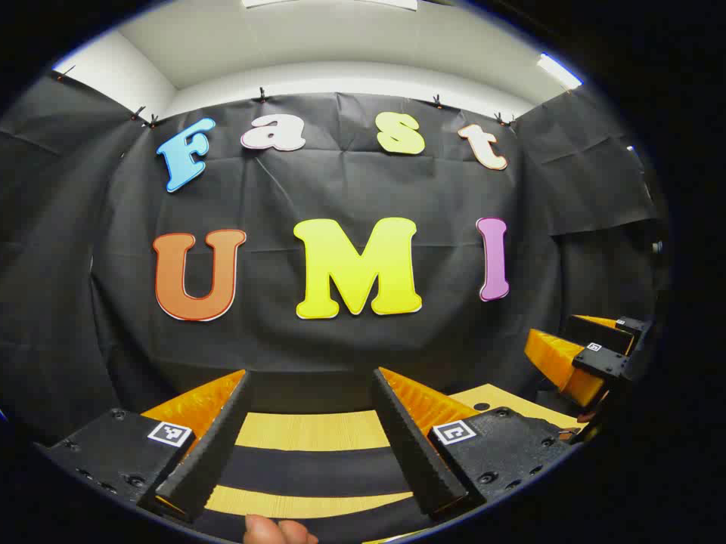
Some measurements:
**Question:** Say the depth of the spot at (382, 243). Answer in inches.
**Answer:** Looks like 28.0 in.

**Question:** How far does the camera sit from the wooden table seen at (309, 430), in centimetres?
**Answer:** The camera is 48.4 cm from the wooden table seen at (309, 430).

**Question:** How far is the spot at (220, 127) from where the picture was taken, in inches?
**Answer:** Close to 25.0 in.

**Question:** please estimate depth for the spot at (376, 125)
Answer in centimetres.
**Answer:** 75.3 cm or so.

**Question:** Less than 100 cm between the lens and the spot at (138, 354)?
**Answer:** yes

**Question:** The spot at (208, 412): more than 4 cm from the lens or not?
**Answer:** yes

